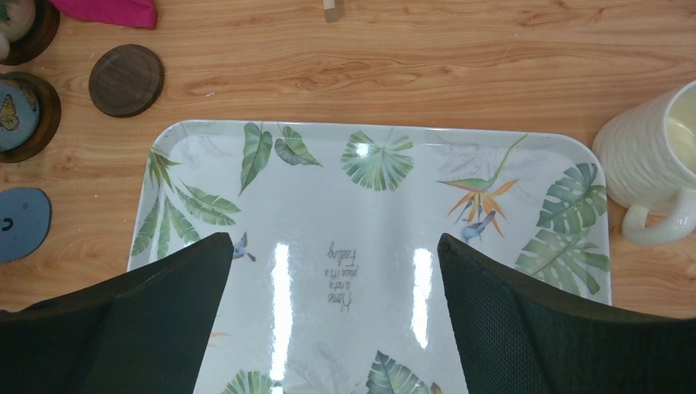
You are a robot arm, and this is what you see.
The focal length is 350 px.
1. what depth is the point at (194, 361) at
[a] 11.5 centimetres [b] 23.5 centimetres [c] 48.3 centimetres [d] 99.1 centimetres
a
2. Which is at less depth: the point at (327, 359) or the point at (142, 35)?
[a] the point at (142, 35) [b] the point at (327, 359)
b
3. Distance between the point at (48, 244) and the point at (368, 203) please
[a] 76.8 centimetres [b] 35.4 centimetres
b
4. Is distance camera to the point at (542, 180) smaller than 20 centimetres?
[a] No [b] Yes
a
